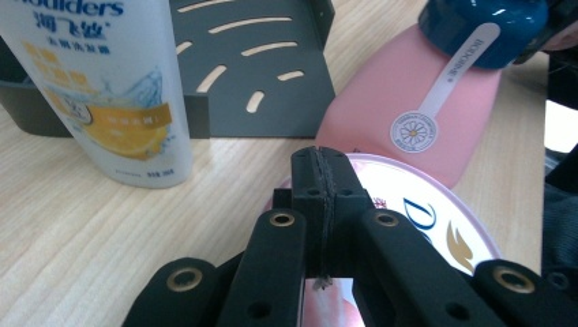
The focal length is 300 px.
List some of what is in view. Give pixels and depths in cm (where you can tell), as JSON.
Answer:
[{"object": "round pink-lidded jar", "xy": [423, 211]}, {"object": "orange label", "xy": [101, 87], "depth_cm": 11.1}]

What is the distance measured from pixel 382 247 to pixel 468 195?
7.40 inches

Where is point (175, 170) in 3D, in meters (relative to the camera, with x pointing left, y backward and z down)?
(0.064, -0.167, 0.004)

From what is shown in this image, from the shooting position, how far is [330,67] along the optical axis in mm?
268

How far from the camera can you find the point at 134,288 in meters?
0.145

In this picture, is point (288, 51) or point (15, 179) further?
point (288, 51)

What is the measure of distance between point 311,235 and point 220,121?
0.486ft

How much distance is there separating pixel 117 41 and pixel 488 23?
5.62 inches

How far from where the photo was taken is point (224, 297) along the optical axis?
0.061 metres

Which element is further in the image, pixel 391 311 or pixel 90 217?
pixel 90 217

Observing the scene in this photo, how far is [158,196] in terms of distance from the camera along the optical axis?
0.174 meters

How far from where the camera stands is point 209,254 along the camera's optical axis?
160mm

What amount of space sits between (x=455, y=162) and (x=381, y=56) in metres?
0.072

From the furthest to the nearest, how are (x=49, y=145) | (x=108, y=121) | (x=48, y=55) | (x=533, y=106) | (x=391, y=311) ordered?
(x=533, y=106), (x=49, y=145), (x=108, y=121), (x=48, y=55), (x=391, y=311)

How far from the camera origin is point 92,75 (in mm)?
106

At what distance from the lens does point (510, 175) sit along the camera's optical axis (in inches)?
9.24

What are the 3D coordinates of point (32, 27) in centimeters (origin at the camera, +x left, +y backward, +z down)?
(8.1, -9.2, -4.3)

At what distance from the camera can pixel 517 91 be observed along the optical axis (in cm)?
30.3
